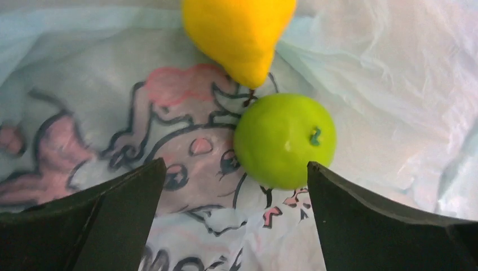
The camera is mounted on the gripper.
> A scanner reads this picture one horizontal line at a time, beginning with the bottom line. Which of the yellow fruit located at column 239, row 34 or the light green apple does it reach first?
The light green apple.
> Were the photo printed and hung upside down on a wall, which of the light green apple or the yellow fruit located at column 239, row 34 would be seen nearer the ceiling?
The light green apple.
